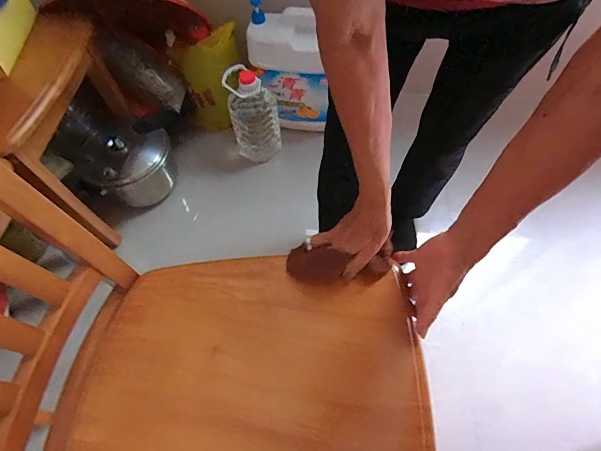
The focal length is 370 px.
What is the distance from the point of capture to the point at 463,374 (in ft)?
2.77

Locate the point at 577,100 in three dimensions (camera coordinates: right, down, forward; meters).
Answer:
(0.226, -0.102, 0.301)

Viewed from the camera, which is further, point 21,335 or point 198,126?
point 198,126

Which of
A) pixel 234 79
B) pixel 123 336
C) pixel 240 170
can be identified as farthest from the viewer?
pixel 240 170

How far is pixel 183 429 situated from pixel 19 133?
0.59m

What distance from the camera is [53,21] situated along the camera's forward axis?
0.84 m

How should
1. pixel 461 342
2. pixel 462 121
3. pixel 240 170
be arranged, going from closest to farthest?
pixel 462 121
pixel 461 342
pixel 240 170

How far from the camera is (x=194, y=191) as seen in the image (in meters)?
1.19

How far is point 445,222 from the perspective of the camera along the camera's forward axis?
39.01 inches

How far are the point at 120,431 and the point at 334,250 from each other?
1.059 ft

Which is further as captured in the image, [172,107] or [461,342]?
[172,107]

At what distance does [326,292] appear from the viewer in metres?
0.49

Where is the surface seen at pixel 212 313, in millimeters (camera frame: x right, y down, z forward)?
(-114, 114, 480)

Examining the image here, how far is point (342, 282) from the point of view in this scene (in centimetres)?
49.3

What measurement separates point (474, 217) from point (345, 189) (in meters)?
0.35

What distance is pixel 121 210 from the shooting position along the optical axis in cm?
103.6

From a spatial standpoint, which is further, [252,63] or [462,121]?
[252,63]

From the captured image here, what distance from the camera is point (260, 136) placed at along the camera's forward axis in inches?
40.80

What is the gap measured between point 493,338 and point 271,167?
2.844 ft

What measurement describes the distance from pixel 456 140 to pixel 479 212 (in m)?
0.30

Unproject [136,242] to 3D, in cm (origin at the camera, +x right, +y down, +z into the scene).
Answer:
(-47.8, 4.9, 107.7)

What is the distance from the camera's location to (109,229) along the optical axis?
995 millimetres

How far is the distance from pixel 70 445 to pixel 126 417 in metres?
0.07
